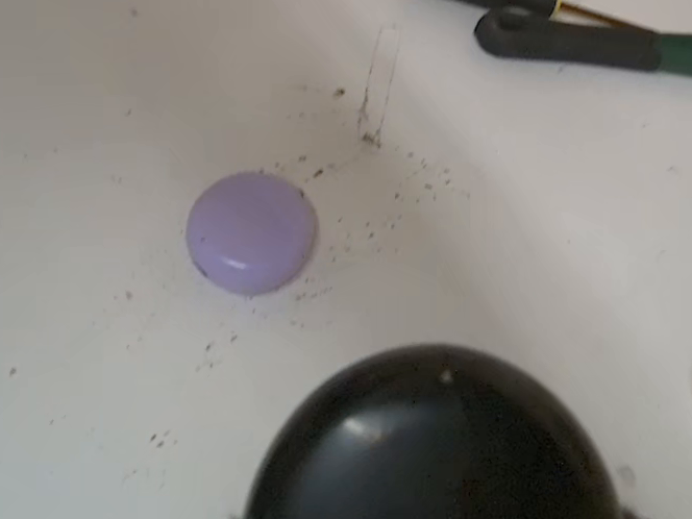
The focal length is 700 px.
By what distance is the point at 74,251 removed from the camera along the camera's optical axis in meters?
0.296

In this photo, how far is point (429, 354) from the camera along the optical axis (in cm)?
8.9

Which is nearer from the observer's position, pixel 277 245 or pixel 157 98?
pixel 277 245

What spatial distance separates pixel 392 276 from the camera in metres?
0.302

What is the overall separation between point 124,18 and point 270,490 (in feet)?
1.069

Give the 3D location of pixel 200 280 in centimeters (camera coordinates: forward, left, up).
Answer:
(29.3, 5.6, -0.6)

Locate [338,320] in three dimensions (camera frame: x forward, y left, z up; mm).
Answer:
(290, 1, -21)

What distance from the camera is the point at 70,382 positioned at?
26.9cm

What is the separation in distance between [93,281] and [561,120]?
0.774 feet

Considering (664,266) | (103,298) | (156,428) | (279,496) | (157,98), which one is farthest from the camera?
(157,98)

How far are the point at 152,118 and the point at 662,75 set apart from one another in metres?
0.282

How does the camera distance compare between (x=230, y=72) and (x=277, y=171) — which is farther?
(x=230, y=72)

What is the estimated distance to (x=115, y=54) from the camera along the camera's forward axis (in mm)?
350

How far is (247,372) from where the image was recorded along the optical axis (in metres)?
0.276

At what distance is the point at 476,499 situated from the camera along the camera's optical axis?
0.279ft

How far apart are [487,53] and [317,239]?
5.93 inches

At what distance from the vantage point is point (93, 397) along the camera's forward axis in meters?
0.268

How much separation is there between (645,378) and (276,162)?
0.605ft

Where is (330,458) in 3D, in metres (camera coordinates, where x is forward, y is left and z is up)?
(0.087, 0.001, -0.021)

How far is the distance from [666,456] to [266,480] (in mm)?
231

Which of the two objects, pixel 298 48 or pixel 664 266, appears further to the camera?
pixel 298 48

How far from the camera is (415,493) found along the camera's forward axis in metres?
0.086

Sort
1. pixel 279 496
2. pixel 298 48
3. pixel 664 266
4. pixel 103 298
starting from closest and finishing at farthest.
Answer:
1. pixel 279 496
2. pixel 103 298
3. pixel 664 266
4. pixel 298 48
